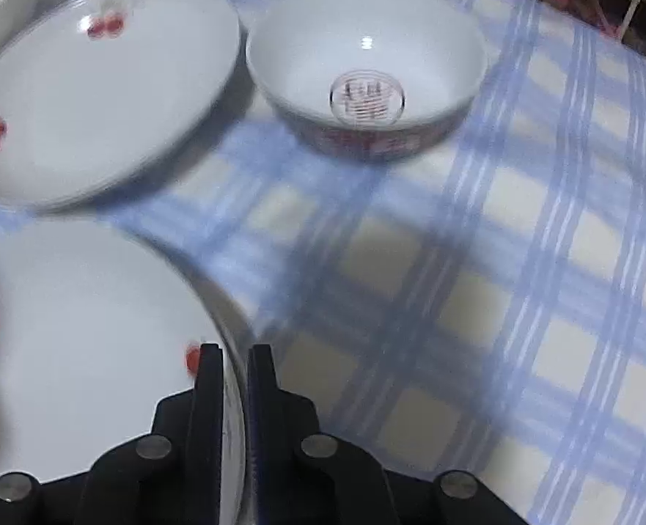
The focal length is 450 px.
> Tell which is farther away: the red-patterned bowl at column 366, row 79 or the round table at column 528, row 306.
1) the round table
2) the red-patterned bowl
2) the red-patterned bowl
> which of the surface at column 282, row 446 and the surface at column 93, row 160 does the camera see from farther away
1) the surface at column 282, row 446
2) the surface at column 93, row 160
2) the surface at column 93, row 160
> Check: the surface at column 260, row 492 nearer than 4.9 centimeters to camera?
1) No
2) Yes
1) No
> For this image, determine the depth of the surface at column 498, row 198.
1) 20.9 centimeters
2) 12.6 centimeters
1) 20.9 centimeters
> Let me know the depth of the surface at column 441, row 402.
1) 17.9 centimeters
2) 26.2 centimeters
1) 17.9 centimeters
